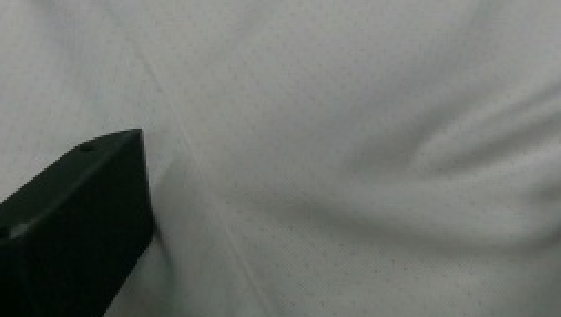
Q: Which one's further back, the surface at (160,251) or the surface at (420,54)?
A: the surface at (420,54)
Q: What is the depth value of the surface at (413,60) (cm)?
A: approximately 12.1 centimeters
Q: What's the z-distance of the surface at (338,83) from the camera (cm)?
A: approximately 12.1 centimeters
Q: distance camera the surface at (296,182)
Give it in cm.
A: approximately 11.5 centimeters
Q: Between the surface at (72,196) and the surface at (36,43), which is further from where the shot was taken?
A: the surface at (36,43)
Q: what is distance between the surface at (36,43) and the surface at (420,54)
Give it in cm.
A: approximately 10.5 centimeters
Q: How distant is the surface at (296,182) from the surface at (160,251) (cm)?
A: approximately 3.4 centimeters
